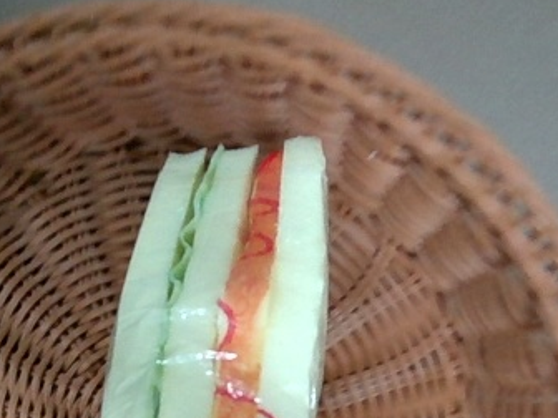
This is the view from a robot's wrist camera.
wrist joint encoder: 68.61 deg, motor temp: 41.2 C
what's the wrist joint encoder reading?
68.61 deg

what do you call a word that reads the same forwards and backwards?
A palindrome

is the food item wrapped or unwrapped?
It looks wrapped in clear plastic.

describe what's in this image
A wrapped, layered sandwich with white bread, a green layer and an orange-red layer sits in a round brown woven basket on a grey surface.

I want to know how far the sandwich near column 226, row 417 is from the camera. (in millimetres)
134 millimetres

